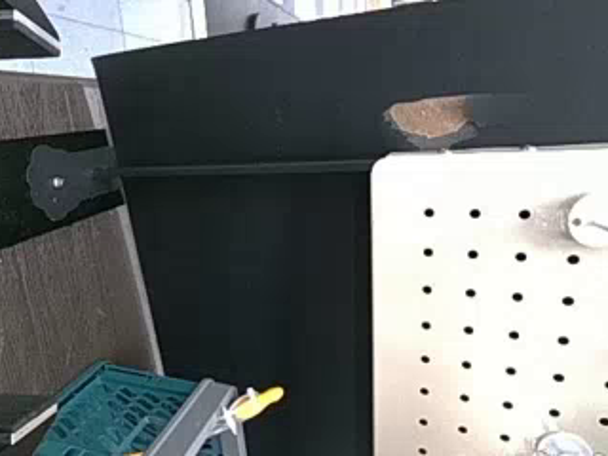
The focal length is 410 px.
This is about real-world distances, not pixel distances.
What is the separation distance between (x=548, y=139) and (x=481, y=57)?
0.070 metres

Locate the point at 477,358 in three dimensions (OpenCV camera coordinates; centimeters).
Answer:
(12.6, 9.5, 31.0)

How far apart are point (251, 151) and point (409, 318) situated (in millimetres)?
186

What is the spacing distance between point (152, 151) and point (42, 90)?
4.13 inches

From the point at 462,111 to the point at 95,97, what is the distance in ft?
1.100

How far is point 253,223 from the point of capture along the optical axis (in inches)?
14.93

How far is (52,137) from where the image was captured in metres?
0.339

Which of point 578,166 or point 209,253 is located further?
point 209,253

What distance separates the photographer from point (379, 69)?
0.302 meters

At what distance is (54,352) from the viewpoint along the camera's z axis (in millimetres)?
348

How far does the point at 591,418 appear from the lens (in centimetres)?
29.8

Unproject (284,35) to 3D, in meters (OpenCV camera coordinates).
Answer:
(-0.016, -0.148, 0.313)

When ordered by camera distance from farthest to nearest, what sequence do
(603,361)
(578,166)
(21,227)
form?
(21,227), (603,361), (578,166)

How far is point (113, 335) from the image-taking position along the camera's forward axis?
0.417 metres

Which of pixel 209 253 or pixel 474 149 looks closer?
pixel 474 149

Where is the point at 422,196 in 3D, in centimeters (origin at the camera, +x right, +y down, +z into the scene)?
(8.1, -2.2, 29.1)

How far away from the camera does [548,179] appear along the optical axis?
0.266 meters

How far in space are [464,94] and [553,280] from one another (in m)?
0.137

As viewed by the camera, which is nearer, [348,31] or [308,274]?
[348,31]

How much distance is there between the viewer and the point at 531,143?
28.9 cm

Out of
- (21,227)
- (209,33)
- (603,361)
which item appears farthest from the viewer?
(209,33)

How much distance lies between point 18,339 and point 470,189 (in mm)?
362

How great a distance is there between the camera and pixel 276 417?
44.7cm
